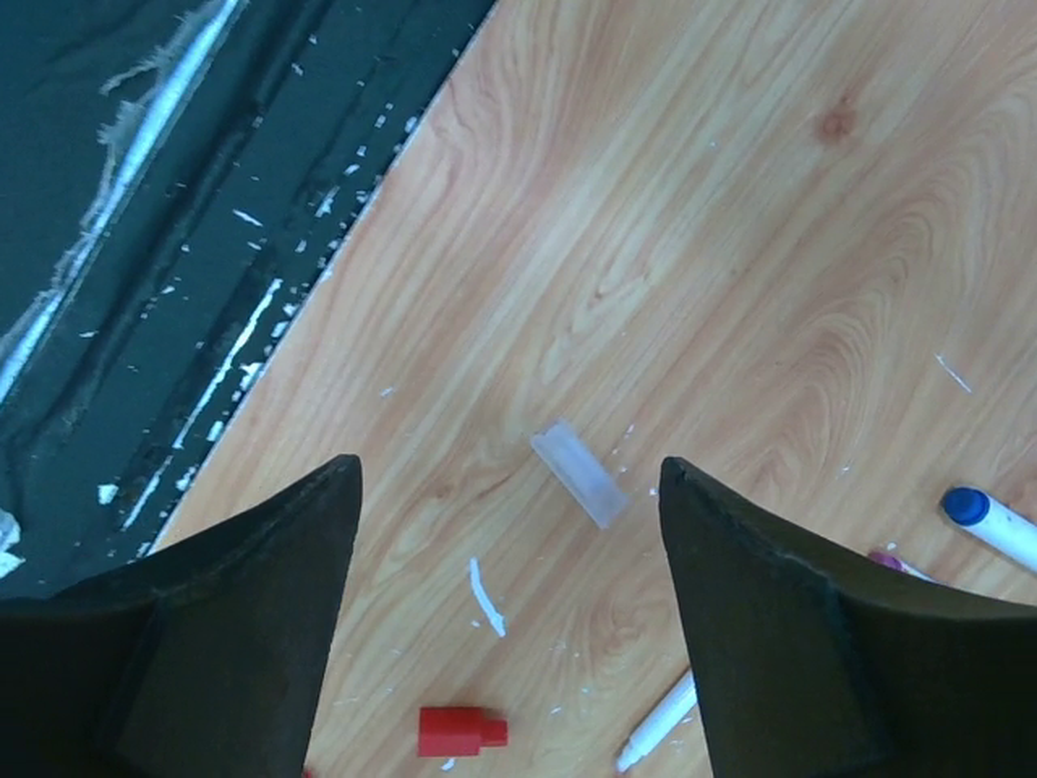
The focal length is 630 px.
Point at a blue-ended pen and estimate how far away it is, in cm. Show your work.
Position in the image: (990, 522)
Edge pixels: (985, 541), (1007, 506)
Size in pixels = √((1007 - 985)² + (541 - 506)²) = 41 px
Real size ≈ 1.6 cm
Depth = focal length × real size / size in pixels = 630 × 1.6 / 41 = 24.6 cm
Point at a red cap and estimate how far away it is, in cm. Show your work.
Position in the image: (460, 731)
Edge pixels: (418, 732), (507, 732)
Size in pixels = 507 - 418 = 89 px
Real size ≈ 3.4 cm
Depth = focal length × real size / size in pixels = 630 × 3.4 / 89 = 24.1 cm
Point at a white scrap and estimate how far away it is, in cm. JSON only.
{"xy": [483, 598], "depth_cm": 23.3}
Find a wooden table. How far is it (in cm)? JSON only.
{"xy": [729, 195], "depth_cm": 21.5}
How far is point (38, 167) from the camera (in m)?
0.19
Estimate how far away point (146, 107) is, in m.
0.19
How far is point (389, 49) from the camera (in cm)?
19.5
